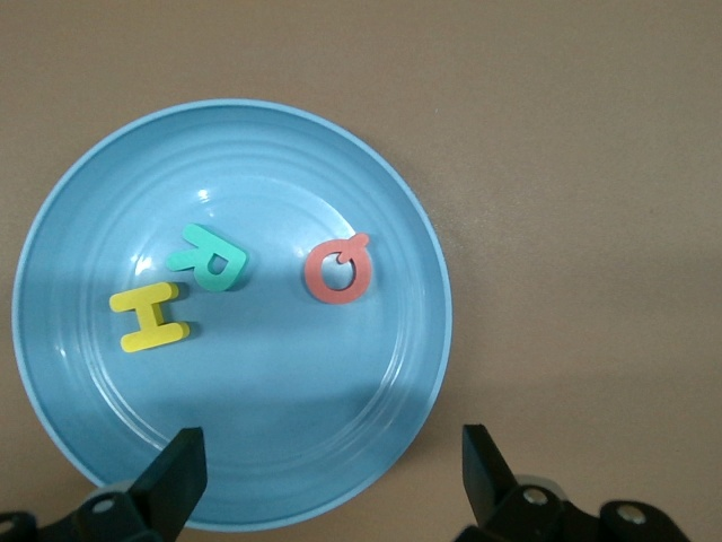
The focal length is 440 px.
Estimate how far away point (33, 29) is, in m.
0.216
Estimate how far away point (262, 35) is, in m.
0.221
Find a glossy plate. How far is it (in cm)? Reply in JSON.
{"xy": [372, 440], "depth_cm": 20.9}
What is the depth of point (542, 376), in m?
0.230
